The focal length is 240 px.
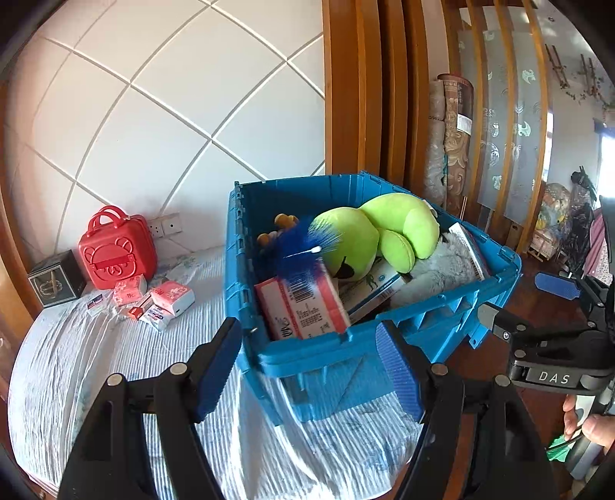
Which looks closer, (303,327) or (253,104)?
(303,327)

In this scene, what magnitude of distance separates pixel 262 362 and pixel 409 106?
1.098 metres

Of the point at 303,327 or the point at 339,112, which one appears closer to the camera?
the point at 303,327

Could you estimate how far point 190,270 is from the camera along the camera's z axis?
0.781 meters

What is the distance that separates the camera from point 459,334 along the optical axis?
0.321m

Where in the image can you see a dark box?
(56, 279)

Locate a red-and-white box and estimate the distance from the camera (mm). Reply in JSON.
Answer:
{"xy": [304, 308], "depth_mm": 246}

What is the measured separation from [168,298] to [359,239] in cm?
56.5

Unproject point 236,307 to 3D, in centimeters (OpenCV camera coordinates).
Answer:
(-6.4, 4.3, 20.8)

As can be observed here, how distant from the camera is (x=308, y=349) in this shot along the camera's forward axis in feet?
0.581

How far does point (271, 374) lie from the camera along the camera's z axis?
17.9 centimetres

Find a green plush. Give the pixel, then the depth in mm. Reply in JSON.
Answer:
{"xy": [369, 235], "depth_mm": 288}

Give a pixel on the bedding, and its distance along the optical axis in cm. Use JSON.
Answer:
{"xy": [115, 346], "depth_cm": 46.7}

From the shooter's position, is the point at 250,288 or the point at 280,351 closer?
the point at 280,351

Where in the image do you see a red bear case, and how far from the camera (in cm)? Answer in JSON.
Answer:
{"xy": [115, 246], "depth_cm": 59.5}

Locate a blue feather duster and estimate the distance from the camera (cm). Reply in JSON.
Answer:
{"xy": [304, 246], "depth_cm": 26.5}

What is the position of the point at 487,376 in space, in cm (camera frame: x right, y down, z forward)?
(43.2, 27.9, 38.8)

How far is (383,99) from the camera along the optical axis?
2.474ft

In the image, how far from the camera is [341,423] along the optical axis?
356mm

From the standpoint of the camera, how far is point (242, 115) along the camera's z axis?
72.4cm

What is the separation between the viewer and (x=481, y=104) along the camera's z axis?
82.9 centimetres

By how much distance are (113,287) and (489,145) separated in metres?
1.951

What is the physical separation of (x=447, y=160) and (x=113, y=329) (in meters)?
1.581
